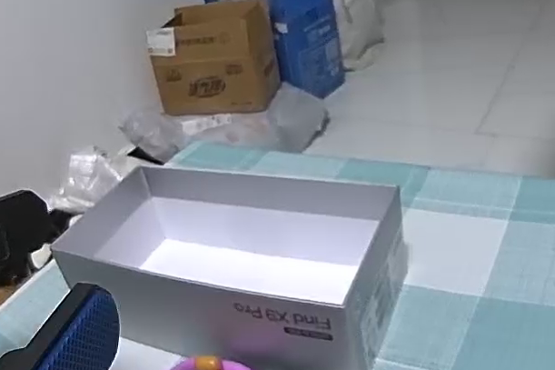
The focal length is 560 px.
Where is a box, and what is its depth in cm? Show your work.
Position in the image: (214, 63)
Edges: (152, 68), (274, 52)
Span in pixels = sqrt((274 - 152)^2 + (68 - 52)^2) = 123 px
True span ≈ 28.8 cm
Distance from the camera = focal length * true span / span in pixels = 560 * 28.8 / 123 = 131.1 cm
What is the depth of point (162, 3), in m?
1.336
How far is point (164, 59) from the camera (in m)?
1.225
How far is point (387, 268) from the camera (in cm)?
28.4
